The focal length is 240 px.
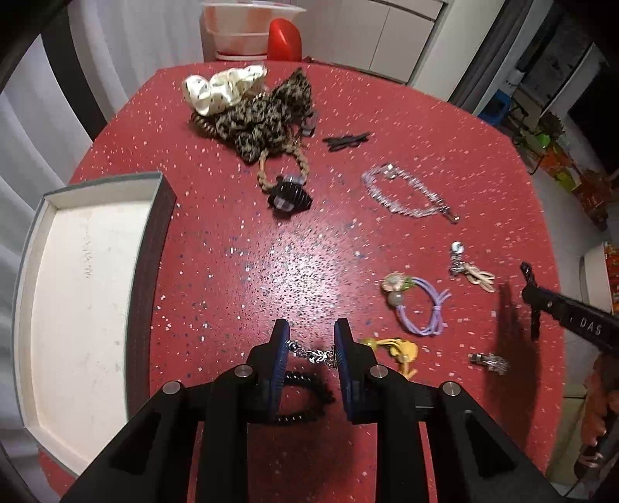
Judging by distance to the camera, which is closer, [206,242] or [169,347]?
[169,347]

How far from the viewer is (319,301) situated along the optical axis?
174mm

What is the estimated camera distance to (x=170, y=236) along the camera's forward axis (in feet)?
0.577

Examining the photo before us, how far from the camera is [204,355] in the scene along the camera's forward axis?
15.0 cm

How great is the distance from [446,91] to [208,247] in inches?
69.82

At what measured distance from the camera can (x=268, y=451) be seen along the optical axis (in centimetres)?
13.2

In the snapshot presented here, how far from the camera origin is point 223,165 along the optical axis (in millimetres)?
205

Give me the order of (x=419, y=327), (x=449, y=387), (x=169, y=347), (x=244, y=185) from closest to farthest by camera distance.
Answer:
(x=449, y=387) < (x=169, y=347) < (x=419, y=327) < (x=244, y=185)

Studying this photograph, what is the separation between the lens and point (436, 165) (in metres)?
0.246

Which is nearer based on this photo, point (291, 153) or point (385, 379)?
point (385, 379)

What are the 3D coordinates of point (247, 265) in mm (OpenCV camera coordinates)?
(-48, 2, 176)

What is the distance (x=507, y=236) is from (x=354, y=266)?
22.6 cm

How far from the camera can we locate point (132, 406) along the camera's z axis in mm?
104

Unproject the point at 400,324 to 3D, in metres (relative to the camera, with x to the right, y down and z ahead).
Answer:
(0.071, 0.049, 0.176)

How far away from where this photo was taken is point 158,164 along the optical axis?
0.652 ft

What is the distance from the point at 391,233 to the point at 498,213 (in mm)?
187

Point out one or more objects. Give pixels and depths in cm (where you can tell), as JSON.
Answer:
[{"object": "yellow tie", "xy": [399, 352]}, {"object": "purple flower hair tie", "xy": [418, 302]}, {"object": "crystal bracelet", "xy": [406, 194]}, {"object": "small silver ornate clip", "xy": [312, 353], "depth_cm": 16.1}, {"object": "black spiral hair tie", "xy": [306, 399]}, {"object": "beige keychain", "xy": [472, 271], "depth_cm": 19.7}]

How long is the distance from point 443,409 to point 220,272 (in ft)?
0.542
